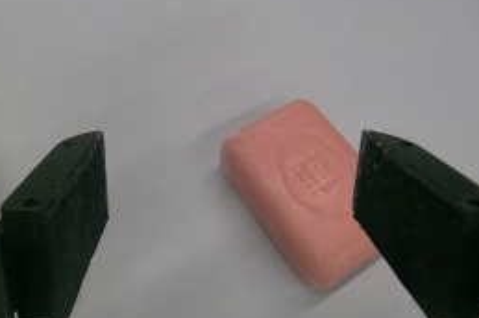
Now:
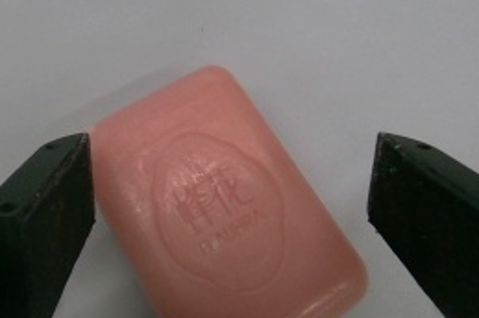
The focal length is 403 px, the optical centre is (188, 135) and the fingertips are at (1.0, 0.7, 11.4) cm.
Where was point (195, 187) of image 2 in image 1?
[304, 163]
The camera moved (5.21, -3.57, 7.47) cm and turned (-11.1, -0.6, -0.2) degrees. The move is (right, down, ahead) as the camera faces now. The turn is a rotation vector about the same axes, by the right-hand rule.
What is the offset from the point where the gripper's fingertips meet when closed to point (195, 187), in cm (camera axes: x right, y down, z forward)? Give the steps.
In image 1: (304, 163)
Lens distortion: small
Without the rotation = (304, 163) rotated by (11.1, 0.6, 0.2) degrees = (309, 85)
Shift in x = 309 − 195 = 114 px
Pixels from centre = 309 − 188 = 121 px
Depth = (focal length × move right − pixels from centre × move ahead) / shift = (403 × 5.21 − 121 × 7.47) / 114 = (2099.63 − 903.87) / 114 = 1195.76 / 114 = 10.5 cm
Right of the camera = (x − centre x) × depth / focal length = (195 − 188) × 10.5 / 403 = 0.2 cm
Down from the camera = (y − centre y) × depth / focal length = (187 − 135) × 10.5 / 403 = 1.4 cm
Offset = (right, down, depth) − fingertips = (0.2, 1.4, 10.5) − (1.0, 0.7, 11.4) = (-0.8, 0.7, -0.9) cm
Between the fingers? yes
